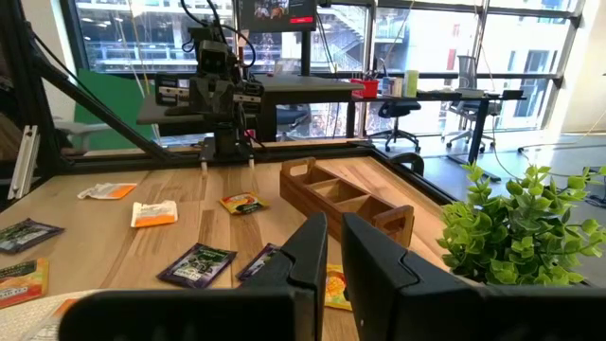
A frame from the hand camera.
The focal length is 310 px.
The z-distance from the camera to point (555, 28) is 13 ft.
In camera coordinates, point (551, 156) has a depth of 12 ft.
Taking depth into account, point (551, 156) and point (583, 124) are 4 ft apart.
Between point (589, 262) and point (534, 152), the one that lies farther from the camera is point (534, 152).
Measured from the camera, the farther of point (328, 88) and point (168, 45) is point (168, 45).
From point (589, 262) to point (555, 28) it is 11 ft.
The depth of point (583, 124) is 14 ft.
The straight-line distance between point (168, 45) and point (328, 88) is 9 ft.
